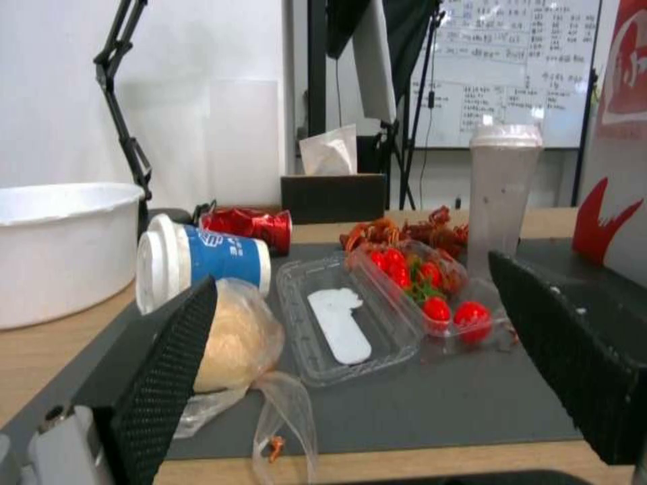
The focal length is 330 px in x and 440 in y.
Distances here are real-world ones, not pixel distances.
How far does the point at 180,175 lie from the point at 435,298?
668mm

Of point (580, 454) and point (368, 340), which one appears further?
point (368, 340)

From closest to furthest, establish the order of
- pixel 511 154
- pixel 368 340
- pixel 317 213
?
pixel 368 340 < pixel 511 154 < pixel 317 213

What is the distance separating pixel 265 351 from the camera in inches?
10.33

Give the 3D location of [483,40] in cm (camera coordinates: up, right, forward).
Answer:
(112.4, 118.7, 239.1)

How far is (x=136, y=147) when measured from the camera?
0.649 meters

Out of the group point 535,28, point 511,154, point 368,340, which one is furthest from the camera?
point 535,28

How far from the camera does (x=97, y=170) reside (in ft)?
2.534

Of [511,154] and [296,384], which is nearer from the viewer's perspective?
[296,384]

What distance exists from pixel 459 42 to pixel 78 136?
243.9 cm

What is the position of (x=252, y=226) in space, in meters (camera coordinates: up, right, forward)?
(0.020, -0.105, 0.496)

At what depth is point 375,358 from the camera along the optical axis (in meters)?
0.288

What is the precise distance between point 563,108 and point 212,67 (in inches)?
111.83

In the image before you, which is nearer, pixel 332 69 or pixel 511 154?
pixel 511 154

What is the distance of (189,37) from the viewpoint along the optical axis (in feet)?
2.400

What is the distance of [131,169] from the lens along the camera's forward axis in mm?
634

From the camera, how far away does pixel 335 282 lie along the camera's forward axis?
41.6 centimetres

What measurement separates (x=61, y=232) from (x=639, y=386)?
430mm

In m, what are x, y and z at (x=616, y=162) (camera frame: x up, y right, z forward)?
(0.085, 0.405, 0.446)

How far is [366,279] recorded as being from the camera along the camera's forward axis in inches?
15.48

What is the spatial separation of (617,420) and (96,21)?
3.062 ft

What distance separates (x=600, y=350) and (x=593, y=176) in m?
0.546

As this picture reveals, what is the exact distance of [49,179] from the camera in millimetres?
768
